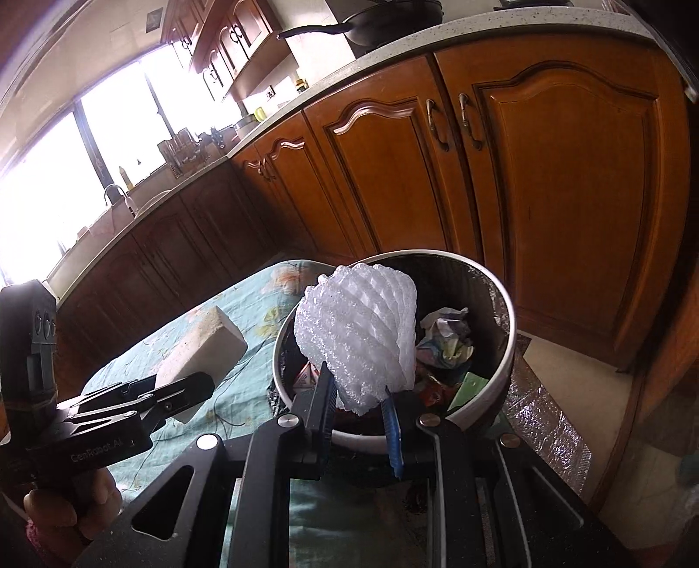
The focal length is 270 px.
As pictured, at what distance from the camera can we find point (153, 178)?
4.446ft

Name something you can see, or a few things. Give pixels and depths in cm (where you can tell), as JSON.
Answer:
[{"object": "white foam fruit net", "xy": [358, 337]}, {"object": "white-rimmed trash bin", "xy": [503, 372], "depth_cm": 14.2}]

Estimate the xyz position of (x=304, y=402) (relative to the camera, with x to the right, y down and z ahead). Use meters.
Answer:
(-0.018, 0.037, 0.091)

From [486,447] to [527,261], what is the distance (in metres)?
0.561

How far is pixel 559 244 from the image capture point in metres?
0.408

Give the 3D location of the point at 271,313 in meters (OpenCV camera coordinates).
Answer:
(-0.105, 0.018, 0.331)

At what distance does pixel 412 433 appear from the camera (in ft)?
0.249

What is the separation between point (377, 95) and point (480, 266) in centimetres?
48.0

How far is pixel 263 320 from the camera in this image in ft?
1.075

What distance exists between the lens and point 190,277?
1.399 m

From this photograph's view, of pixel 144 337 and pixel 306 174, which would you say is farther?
pixel 144 337

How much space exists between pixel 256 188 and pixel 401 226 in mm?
947

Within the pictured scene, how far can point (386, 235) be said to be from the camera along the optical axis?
2.676 feet

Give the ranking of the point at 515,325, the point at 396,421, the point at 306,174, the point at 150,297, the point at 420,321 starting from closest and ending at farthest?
the point at 396,421 → the point at 515,325 → the point at 420,321 → the point at 306,174 → the point at 150,297

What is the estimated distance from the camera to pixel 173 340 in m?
0.413

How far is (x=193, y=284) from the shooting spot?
56.08 inches

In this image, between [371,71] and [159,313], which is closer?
[371,71]

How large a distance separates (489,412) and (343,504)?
0.402 feet
